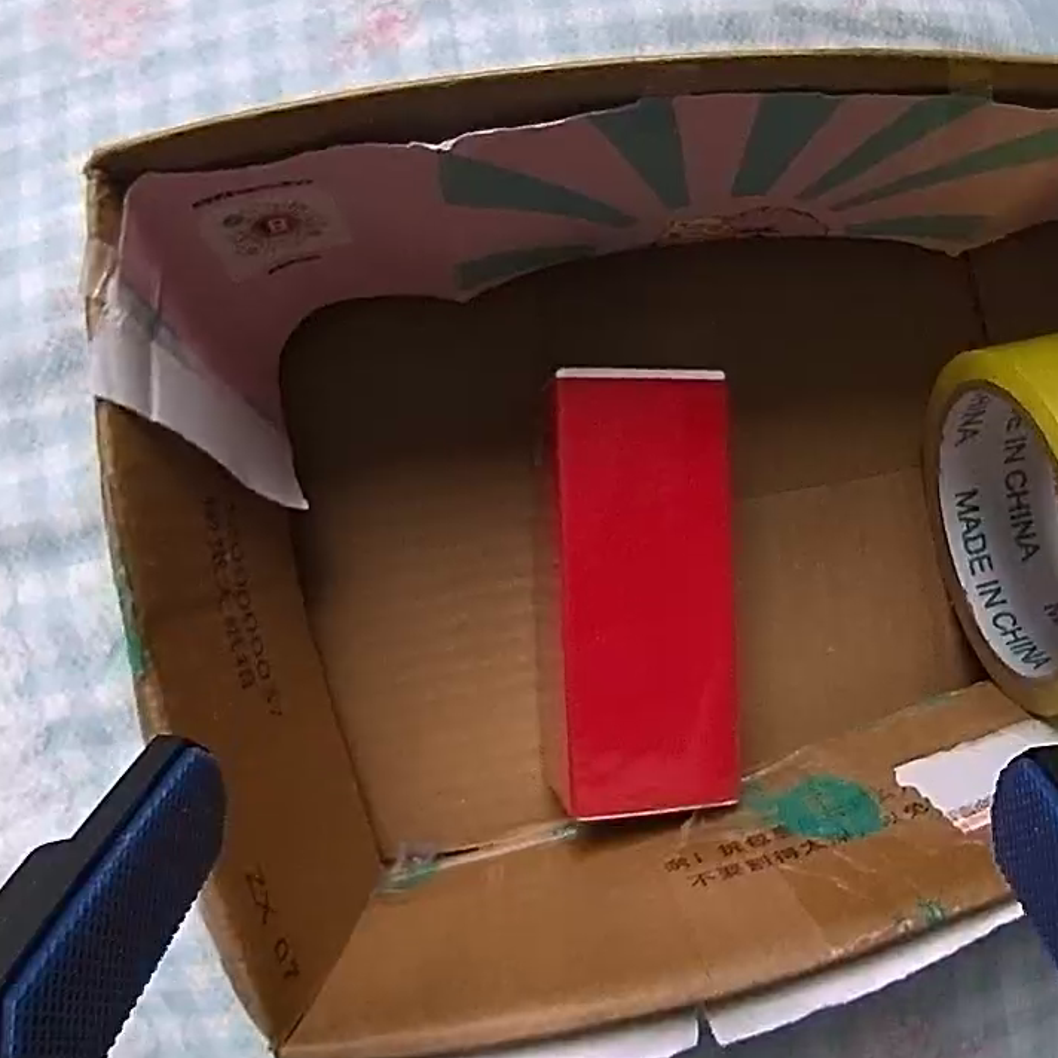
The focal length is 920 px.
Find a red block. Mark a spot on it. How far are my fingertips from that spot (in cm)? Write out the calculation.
Where the fingertips would meet: at (611, 728), depth ~ 13.1 cm
Red block: at (632, 568), depth ~ 20.7 cm
Ahead = object depth - fingertip depth = 20.7 - 13.1 = 7.6 cm
Right of the fingertips ~ 0.5 cm
Down from the fingertips ~ -1.7 cm
Straight-line distance = sqrt(ahead**2 + right**2 + down**2) = sqrt(7.6**2 + 0.5**2 + (-1.7)**2) = 7.8 cm
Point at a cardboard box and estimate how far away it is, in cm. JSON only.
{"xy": [409, 896], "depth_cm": 20.4}
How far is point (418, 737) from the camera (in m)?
0.23
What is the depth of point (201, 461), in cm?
17.3
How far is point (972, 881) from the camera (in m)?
0.16
